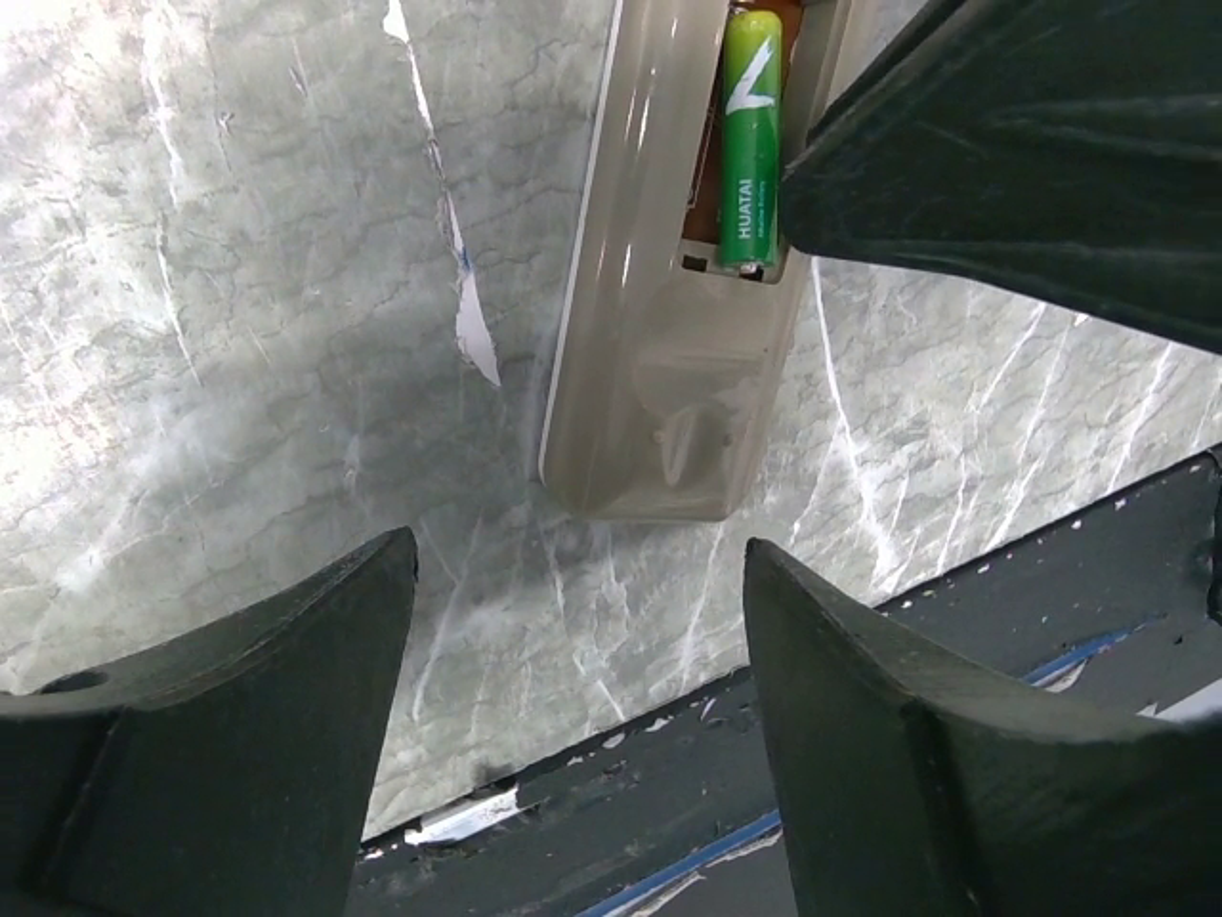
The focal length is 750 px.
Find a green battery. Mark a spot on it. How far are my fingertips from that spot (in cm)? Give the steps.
Where the fingertips would meet: pixel (578, 552), depth ≈ 14.9 cm
Green battery: pixel (753, 33), depth ≈ 12.8 cm
Ahead = object depth - fingertip depth = 12.8 - 14.9 = -2.1 cm
Right of the fingertips ≈ 3.1 cm
Down from the fingertips ≈ -9.2 cm
Distance = √(ahead² + right² + down²) = √((-2.1)² + 3.1² + (-9.2)²) = 9.9 cm
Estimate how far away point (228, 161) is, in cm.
12.3
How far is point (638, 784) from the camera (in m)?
0.21
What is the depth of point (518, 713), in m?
0.19
